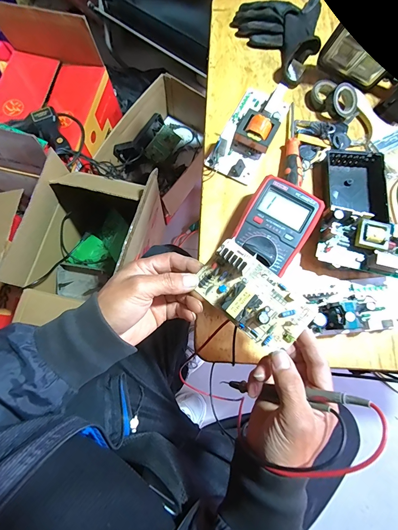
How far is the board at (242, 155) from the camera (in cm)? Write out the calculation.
Endpoints: (280, 83), (228, 177)
Actual size ≈ 16.7 cm
Size in the image = √((280 − 228)² + (177 − 83)²) = 107 px
Focal length ≈ 290 px
Distance from the camera = focal length × actual size ÷ size in the image = 290 × 16.7 ÷ 107 = 45.3 cm
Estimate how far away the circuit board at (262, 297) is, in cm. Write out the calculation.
Endpoints: (210, 261), (298, 337)
Actual size ≈ 12.3 cm
Size in the image = √((298 − 210)² + (337 − 261)²) = 116 px
Distance from the camera = focal length × actual size ÷ size in the image = 290 × 12.3 ÷ 116 = 30.8 cm
